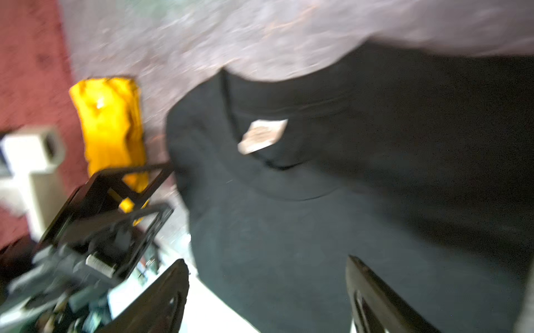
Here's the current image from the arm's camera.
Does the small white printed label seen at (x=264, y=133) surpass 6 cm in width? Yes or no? No
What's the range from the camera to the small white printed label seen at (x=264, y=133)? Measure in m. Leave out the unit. 0.173
